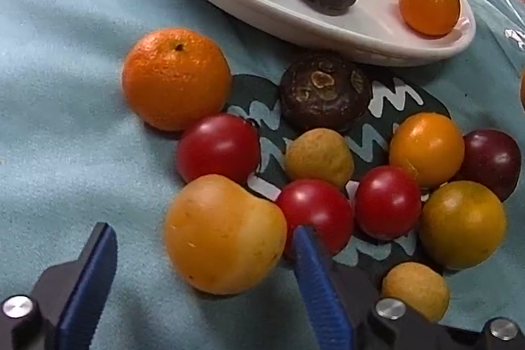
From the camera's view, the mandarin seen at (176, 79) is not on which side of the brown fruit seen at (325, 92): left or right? right
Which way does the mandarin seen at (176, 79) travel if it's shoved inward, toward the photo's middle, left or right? right
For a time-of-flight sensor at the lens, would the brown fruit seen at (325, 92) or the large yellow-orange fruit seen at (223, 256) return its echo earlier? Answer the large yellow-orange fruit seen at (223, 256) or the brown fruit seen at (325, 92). the large yellow-orange fruit
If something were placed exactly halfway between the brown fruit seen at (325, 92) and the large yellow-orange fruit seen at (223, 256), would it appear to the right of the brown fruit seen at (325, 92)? no
